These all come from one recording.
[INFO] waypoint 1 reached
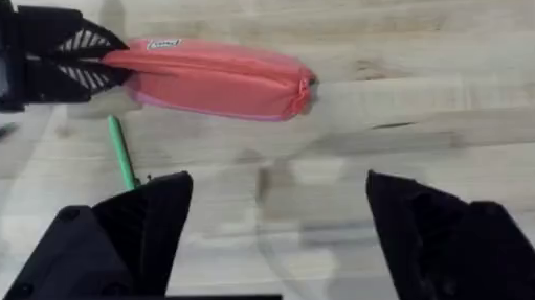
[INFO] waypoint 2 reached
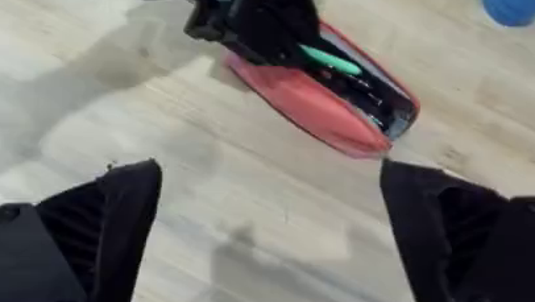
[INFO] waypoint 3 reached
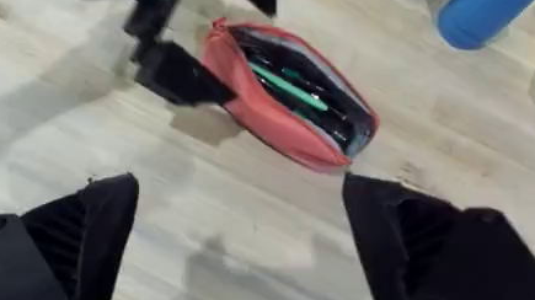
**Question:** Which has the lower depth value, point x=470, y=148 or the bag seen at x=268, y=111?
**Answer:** The bag seen at x=268, y=111 sits closer.

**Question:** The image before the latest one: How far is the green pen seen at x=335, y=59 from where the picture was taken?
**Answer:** Roughly 18.6 inches.

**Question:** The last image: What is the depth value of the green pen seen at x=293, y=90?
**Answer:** Close to 21.3 inches.

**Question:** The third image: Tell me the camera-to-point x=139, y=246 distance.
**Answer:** Looks like 20.4 inches.

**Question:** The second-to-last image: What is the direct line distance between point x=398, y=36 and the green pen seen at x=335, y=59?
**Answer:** About 6.4 inches, straight-line.

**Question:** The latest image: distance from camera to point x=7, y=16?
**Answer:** Depth: 21.7 inches.

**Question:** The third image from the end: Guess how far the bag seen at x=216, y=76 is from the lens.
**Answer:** Close to 15.4 inches.

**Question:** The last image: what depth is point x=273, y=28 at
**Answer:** Looks like 19.6 inches.

